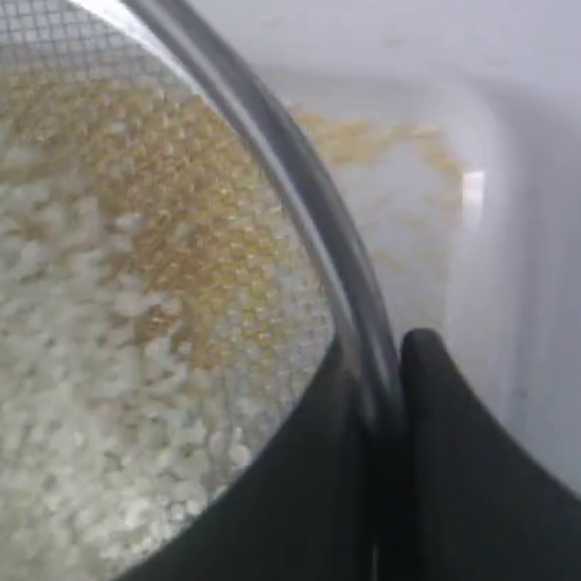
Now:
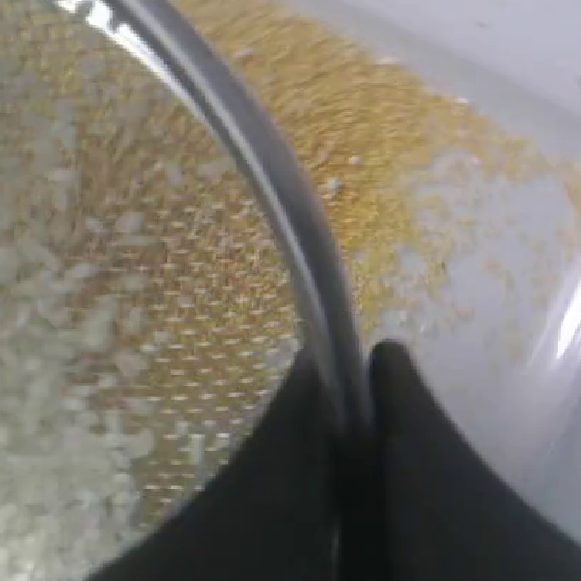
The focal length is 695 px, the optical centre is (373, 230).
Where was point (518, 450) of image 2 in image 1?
hidden
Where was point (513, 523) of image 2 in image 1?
on the gripper
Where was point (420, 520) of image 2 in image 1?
on the gripper
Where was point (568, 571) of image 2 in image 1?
on the gripper
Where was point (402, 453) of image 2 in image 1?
on the gripper
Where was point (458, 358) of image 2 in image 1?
hidden
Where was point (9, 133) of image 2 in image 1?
out of view
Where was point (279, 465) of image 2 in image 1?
on the gripper
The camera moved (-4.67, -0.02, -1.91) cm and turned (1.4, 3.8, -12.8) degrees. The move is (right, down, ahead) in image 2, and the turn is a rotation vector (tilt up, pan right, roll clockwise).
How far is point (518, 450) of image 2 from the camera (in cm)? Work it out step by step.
Match in image 1: hidden, so can't triangulate
Depth by eye ≈ 21.9 cm
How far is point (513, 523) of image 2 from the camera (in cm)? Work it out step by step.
Match in image 1: it moves with the camera, so can't triangulate
Depth by eye ≈ 7.3 cm
